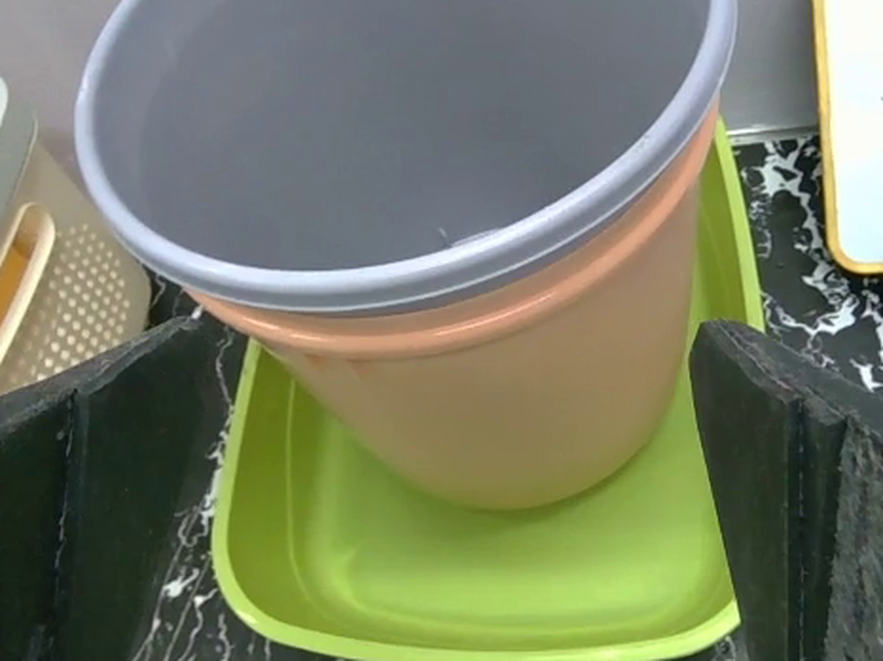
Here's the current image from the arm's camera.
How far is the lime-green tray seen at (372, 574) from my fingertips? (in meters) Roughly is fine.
0.35m
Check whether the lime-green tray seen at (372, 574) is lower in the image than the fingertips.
yes
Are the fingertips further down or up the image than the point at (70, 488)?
up
